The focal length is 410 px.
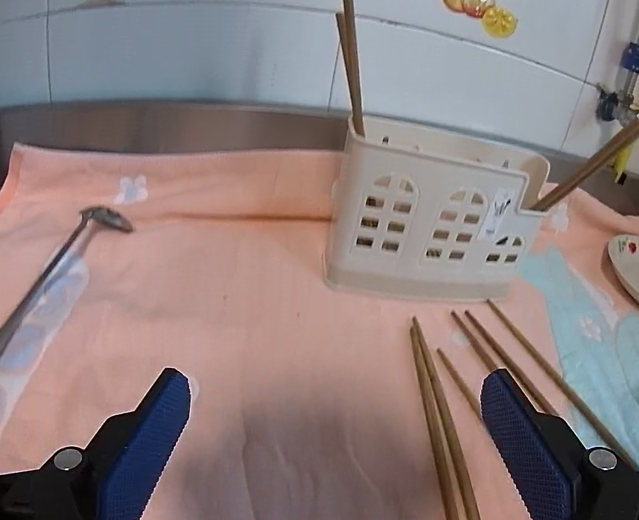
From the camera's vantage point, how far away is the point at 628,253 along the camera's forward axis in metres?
0.491

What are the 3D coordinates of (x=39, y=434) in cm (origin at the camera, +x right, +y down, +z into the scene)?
(-18.5, 11.3, 20.4)

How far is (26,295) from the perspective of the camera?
27.8cm

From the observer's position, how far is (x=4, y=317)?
0.261m

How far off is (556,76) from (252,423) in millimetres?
512

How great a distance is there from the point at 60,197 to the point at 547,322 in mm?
551

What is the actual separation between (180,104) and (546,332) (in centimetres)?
44.3

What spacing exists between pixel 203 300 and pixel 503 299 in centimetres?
29.3

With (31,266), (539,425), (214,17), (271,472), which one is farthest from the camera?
(214,17)

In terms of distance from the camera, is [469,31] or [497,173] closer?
[497,173]

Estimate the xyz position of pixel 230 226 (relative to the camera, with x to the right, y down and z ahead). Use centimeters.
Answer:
(-9.3, -3.5, 42.0)

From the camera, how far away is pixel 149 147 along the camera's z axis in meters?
0.408

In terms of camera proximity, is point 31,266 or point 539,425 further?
point 31,266

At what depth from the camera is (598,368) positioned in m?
0.326

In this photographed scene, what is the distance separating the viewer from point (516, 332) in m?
0.350

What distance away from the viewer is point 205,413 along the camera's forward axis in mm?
250

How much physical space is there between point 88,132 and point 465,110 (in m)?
0.436

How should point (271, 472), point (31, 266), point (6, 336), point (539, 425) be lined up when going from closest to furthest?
1. point (539, 425)
2. point (271, 472)
3. point (6, 336)
4. point (31, 266)

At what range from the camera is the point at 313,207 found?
1.447 ft

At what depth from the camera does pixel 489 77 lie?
1.380ft

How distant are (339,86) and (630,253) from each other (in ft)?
1.604

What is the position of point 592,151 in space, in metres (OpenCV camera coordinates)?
(0.400, -0.161, 0.490)

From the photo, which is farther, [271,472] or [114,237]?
[114,237]
